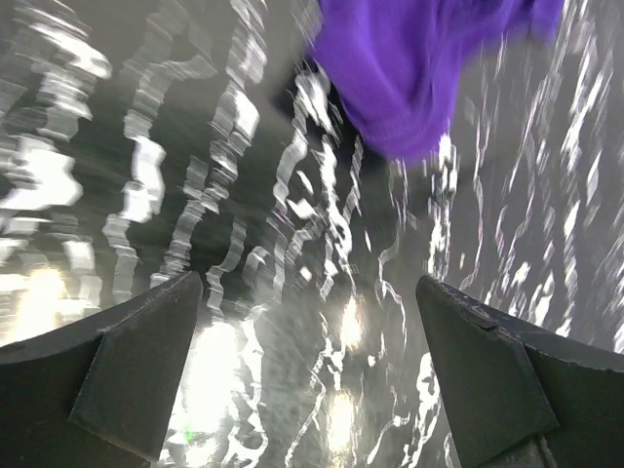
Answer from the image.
**Can you tell how far pixel x=512, y=238 is from the camera? Tell me briefly.**
The camera is 14.5 in from pixel x=512, y=238.

**Is the gap between the camera and pixel x=394, y=84 smaller than 22 in? (Y/N)**
Y.

**camera to pixel x=442, y=447 distance pls
Tell me briefly.**
Close to 12.7 in.

**What's the depth to pixel x=396, y=82? Tell me briefly.**
It's roughly 10.4 in from the lens.

